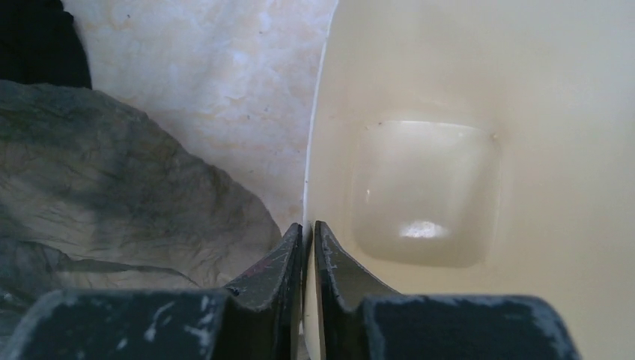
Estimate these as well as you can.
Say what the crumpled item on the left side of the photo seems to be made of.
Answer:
It seems to be made of thin, wrinkled fabric or plastic sheeting.
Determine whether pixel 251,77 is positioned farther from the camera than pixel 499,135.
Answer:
yes
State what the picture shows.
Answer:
The picture shows a dark two-fingered gripper at the rim of a cream container, beside a crumpled grey item on a pale surface.
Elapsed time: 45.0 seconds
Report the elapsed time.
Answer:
The elapsed time is 45.0 seconds.
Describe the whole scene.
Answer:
A smooth cream-coloured container fills the right side of the view, with dark gripper fingers closed around or near its edge. To the left, a crumpled dark grey item lies on a pale, mottled surface. A black item is partly visible in the upper left corner.
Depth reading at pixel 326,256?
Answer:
3.9 inches
